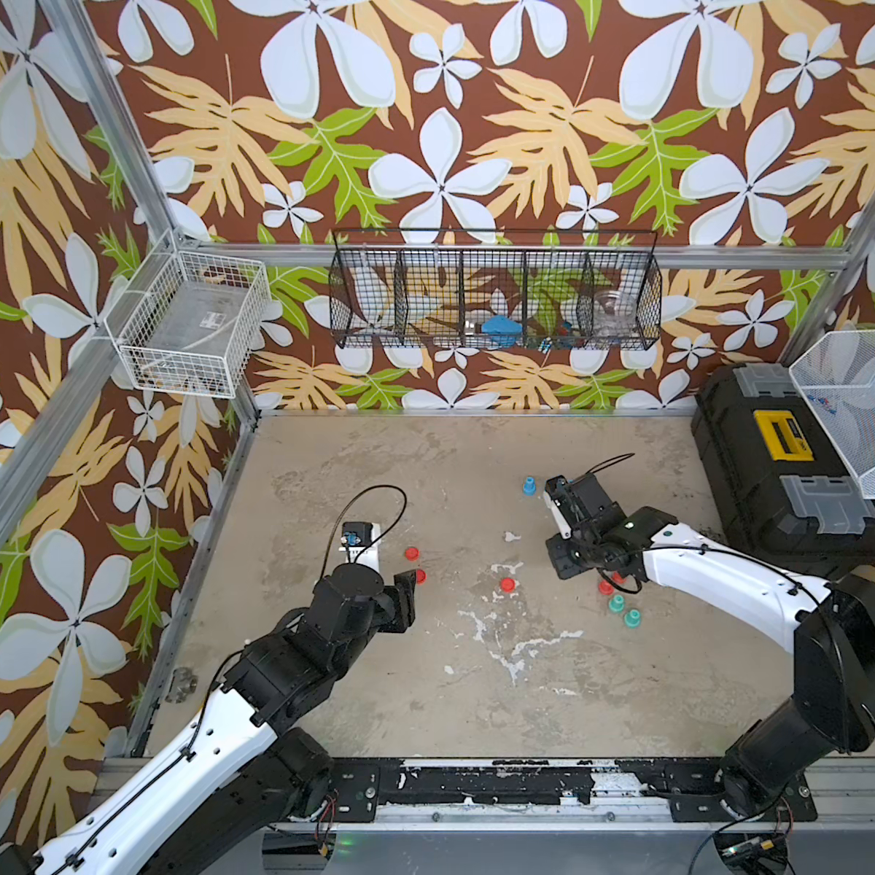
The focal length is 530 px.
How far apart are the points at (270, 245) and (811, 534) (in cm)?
103.3
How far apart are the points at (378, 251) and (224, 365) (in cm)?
33.4
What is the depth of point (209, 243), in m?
0.95
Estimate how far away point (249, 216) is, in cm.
90.9
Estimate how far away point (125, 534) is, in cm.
82.8
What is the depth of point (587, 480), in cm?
69.6
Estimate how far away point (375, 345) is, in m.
1.12
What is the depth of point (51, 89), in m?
0.69
